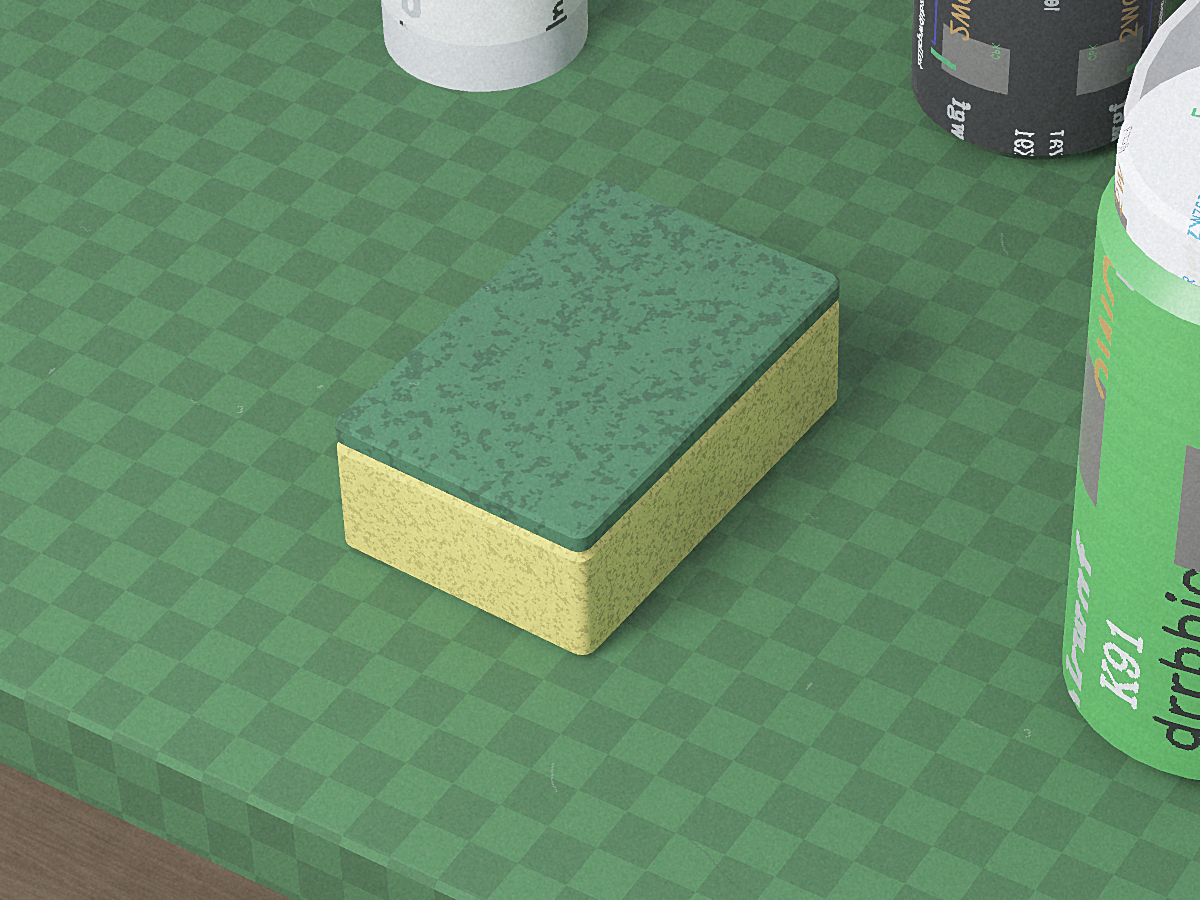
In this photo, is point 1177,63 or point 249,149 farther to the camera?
point 249,149

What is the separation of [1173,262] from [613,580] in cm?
17.0

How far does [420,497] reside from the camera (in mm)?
865

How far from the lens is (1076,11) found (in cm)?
95.9

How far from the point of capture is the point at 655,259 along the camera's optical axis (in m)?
0.91

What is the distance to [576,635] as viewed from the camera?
86.1 cm

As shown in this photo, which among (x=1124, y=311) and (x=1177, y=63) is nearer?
(x=1124, y=311)

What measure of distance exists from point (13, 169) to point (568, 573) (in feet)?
0.77

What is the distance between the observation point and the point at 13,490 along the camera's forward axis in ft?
2.99

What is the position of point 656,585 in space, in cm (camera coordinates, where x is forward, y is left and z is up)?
(88.0, -1.3, -3.1)

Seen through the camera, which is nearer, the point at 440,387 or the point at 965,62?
the point at 440,387

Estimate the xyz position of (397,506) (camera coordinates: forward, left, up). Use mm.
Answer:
(872, 46, -13)

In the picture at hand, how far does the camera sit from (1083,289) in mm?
958

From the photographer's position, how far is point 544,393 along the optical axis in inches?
34.44

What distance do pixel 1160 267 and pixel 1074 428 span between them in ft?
0.56

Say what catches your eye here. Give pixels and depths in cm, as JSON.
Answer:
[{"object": "sponge", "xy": [589, 414], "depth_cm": 86.9}]

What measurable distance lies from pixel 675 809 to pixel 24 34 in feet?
1.10

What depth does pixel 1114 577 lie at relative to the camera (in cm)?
80.5
